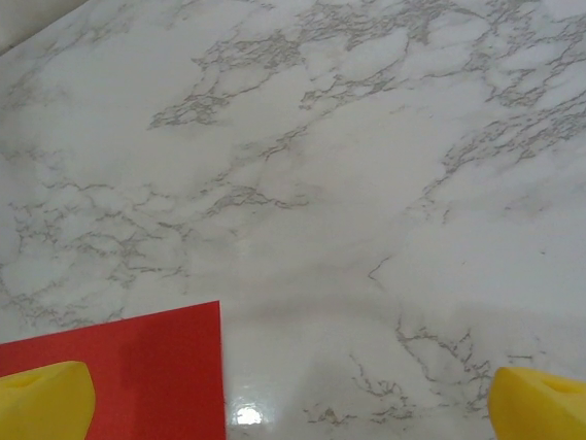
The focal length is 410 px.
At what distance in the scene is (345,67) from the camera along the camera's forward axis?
0.228 m

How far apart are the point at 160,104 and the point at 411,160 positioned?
184 millimetres

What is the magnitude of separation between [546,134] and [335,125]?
0.322ft

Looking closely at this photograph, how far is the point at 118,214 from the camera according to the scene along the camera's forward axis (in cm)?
27.1

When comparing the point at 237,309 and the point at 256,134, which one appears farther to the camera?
the point at 256,134

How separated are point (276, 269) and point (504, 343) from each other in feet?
0.352

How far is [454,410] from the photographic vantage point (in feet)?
0.515

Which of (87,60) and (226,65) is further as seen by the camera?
(87,60)

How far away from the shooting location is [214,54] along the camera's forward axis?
0.908 ft

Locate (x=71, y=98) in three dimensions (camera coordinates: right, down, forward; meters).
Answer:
(-0.185, -0.102, 0.337)

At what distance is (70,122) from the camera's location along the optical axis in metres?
0.328

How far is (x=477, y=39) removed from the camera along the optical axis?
19.9 cm

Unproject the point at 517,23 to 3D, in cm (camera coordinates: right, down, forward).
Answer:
(10.6, -9.3, 19.3)

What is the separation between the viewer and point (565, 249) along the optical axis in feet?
0.517

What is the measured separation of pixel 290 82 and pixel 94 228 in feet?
0.544

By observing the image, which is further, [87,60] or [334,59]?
[87,60]

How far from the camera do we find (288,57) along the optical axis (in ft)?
0.814

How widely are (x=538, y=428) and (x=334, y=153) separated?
0.523 ft

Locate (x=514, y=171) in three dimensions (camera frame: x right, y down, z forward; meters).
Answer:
(0.095, -0.021, 0.174)

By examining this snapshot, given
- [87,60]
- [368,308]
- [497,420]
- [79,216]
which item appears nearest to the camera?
[497,420]

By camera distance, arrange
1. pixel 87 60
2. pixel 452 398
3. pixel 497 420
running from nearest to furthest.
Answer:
pixel 497 420 < pixel 452 398 < pixel 87 60

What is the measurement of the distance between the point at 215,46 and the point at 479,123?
0.597ft

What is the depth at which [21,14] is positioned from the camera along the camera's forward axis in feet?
1.273
